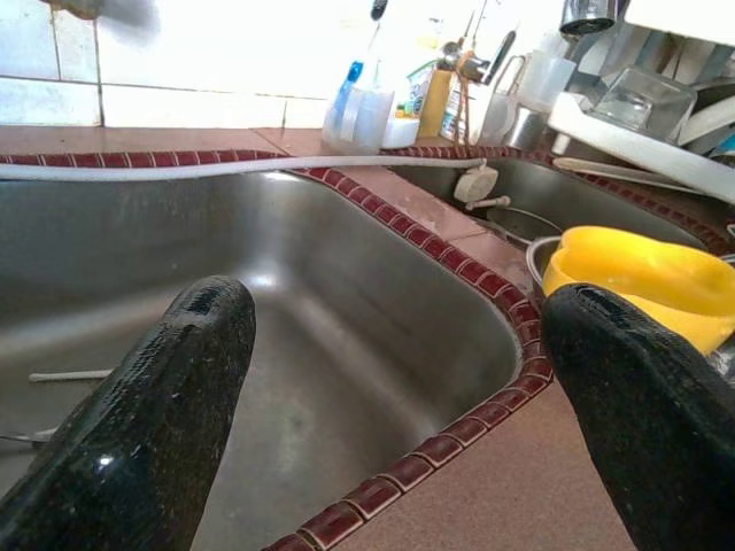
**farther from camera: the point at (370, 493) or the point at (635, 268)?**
The point at (635, 268).

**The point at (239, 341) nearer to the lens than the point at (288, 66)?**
Yes.

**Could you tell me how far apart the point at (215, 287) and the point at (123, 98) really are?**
16.1 inches.

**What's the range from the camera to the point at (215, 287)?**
3.7 inches.

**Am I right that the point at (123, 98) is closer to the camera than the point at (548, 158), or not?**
Yes.

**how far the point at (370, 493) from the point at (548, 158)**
28.9 inches.

